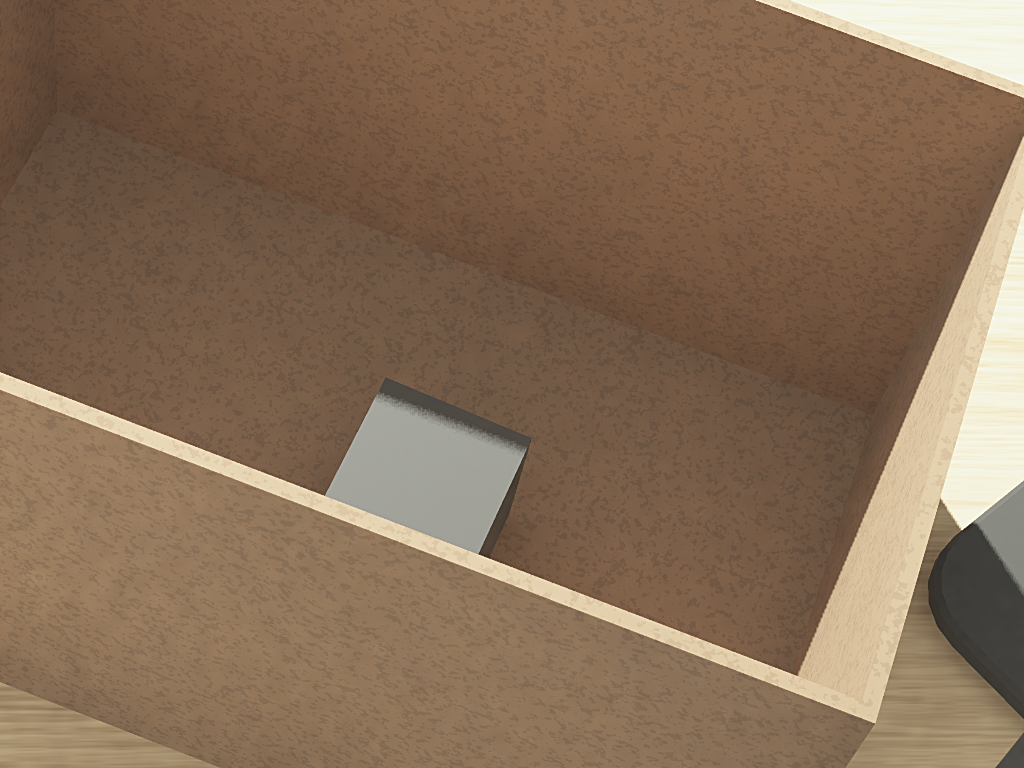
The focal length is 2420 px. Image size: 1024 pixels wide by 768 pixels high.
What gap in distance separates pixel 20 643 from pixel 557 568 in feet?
0.554

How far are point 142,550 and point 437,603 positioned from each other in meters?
0.082

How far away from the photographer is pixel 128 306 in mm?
778

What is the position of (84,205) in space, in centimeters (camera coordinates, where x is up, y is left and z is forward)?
(5.9, 14.1, 79.6)

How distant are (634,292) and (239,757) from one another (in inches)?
8.03

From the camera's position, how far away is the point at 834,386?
79.2 cm

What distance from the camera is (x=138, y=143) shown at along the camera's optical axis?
0.812 metres

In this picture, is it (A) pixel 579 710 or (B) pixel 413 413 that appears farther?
(B) pixel 413 413

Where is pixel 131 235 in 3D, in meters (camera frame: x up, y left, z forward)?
(0.049, 0.125, 0.793)

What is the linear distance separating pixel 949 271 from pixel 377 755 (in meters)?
0.225

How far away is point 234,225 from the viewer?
0.800 meters

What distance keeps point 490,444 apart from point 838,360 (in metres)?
0.131

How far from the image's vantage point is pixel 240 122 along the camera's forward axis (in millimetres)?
785

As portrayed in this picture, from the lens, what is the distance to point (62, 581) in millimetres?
638

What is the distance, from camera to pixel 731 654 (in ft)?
1.823

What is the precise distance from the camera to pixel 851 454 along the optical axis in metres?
0.788

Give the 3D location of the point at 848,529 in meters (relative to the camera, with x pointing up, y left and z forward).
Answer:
(-0.044, -0.102, 0.736)

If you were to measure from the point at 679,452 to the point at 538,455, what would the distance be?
46mm

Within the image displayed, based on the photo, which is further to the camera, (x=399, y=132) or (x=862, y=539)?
(x=399, y=132)

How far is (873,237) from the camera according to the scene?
2.378 ft

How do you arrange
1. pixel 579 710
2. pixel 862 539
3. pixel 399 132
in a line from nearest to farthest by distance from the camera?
pixel 579 710, pixel 862 539, pixel 399 132

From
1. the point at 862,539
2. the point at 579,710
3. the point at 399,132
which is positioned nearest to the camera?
the point at 579,710
